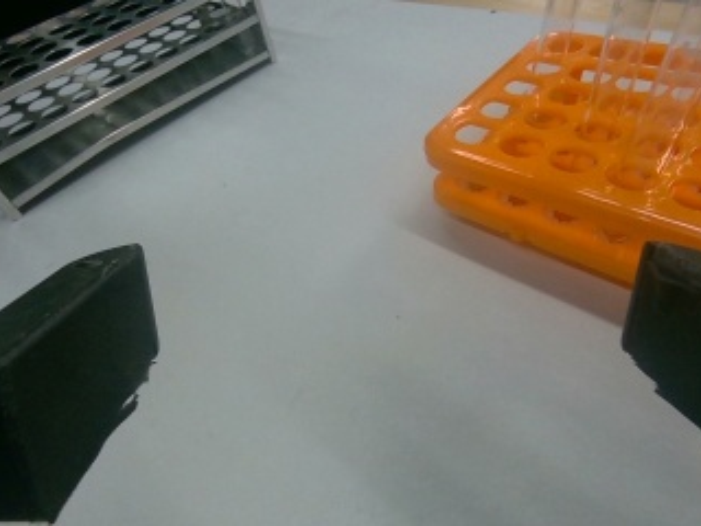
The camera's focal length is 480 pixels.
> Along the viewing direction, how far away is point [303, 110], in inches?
Roughly 13.7 in.
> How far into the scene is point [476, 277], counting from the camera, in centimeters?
Roughly 21.7 cm.
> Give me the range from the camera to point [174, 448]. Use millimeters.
Roughly 186 mm.
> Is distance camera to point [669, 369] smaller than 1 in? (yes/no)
No.
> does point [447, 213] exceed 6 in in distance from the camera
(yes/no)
Yes.
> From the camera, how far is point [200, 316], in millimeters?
Roughly 230 mm.
